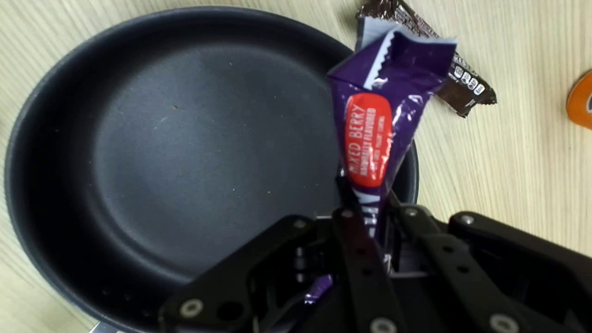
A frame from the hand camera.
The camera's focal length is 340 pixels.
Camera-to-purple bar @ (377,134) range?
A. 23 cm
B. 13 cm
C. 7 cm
B.

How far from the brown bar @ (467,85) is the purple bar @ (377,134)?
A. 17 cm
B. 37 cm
A.

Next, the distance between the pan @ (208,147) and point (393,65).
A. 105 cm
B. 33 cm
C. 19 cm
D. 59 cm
C.

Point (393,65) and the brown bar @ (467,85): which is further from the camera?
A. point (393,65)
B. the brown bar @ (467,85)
B.

